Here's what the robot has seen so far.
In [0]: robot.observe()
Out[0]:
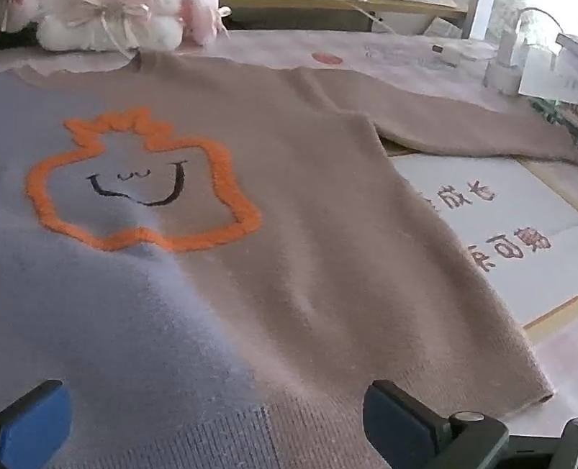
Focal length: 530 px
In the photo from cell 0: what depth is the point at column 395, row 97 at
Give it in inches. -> 20.9in
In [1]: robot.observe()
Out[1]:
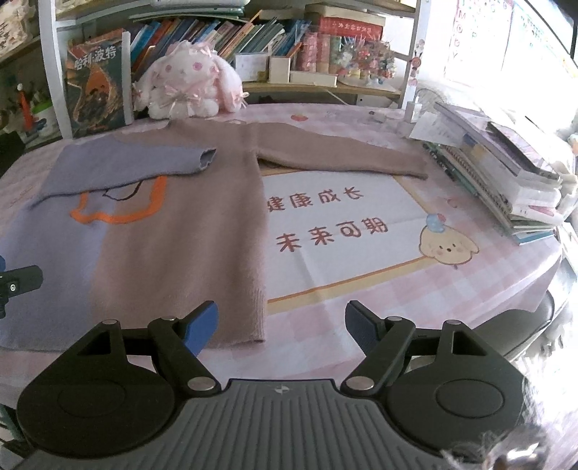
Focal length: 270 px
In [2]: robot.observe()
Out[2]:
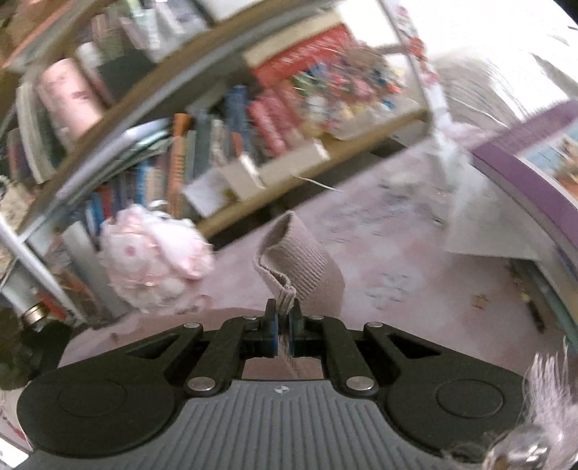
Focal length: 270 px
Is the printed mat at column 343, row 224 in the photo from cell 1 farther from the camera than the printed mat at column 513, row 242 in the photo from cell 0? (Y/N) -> N
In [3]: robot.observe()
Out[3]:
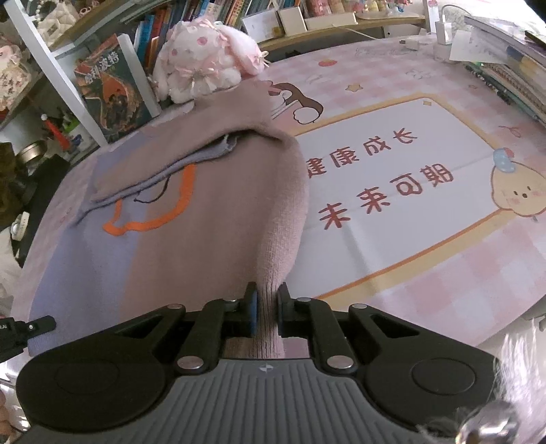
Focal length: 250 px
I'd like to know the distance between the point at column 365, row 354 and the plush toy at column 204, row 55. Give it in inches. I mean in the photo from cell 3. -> 20.2in
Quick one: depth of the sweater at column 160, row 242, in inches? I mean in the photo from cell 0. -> 11.4in
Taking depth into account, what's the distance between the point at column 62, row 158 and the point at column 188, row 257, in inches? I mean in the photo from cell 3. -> 29.1in
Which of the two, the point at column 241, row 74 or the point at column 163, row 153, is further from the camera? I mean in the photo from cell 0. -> The point at column 241, row 74
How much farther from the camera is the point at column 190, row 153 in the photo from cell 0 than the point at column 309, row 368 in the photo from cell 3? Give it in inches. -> 12.7in
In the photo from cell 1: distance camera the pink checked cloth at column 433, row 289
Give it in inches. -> 9.5in
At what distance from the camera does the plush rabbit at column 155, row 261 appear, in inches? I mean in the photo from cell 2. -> 16.2in
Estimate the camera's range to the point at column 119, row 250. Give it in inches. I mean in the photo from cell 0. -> 10.9in
